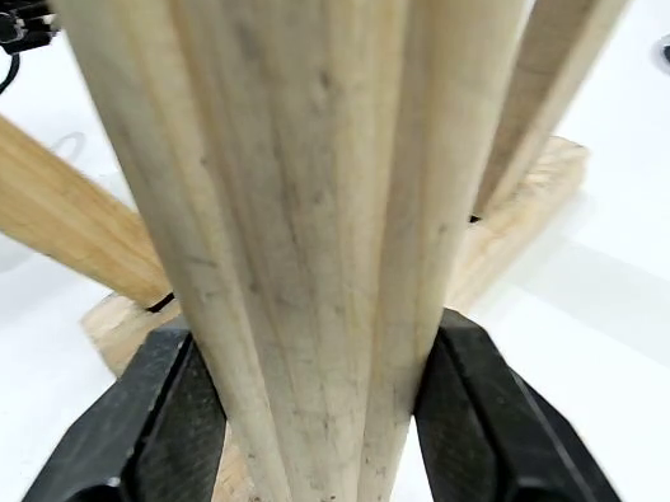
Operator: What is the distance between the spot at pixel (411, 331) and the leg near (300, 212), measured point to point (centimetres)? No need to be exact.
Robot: 3 centimetres
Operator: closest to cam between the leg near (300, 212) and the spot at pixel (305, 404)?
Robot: the leg near (300, 212)
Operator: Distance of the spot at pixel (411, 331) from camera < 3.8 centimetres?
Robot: no
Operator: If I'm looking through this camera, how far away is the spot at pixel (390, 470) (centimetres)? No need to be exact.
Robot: 10 centimetres
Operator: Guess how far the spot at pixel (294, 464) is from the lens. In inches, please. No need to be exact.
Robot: 3 inches
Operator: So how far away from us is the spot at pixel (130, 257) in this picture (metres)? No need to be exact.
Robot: 0.17 metres
